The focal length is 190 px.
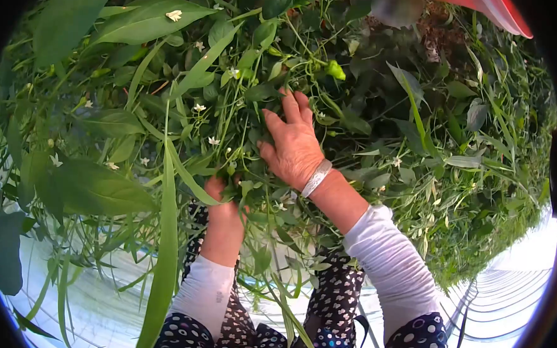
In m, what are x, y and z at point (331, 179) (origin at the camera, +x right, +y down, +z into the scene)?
(0.067, 0.007, 0.242)

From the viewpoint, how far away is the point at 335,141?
379 mm

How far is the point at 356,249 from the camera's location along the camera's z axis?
0.22 meters

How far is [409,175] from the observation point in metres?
0.28

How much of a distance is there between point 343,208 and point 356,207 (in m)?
0.02

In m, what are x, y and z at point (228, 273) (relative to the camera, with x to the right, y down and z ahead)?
(-0.078, 0.159, 0.272)

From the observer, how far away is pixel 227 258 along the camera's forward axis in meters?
0.28

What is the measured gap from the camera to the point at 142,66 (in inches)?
6.40

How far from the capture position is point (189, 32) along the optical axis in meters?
0.25

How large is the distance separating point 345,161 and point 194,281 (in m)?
0.35

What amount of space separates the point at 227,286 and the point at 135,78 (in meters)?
0.33

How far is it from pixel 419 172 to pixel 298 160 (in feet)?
0.86

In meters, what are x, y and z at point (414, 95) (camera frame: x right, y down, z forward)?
(0.201, -0.114, 0.214)

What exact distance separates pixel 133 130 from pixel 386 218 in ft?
1.02

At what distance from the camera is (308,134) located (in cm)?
25.4

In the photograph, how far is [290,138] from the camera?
24.6cm

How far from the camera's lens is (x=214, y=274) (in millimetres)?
259
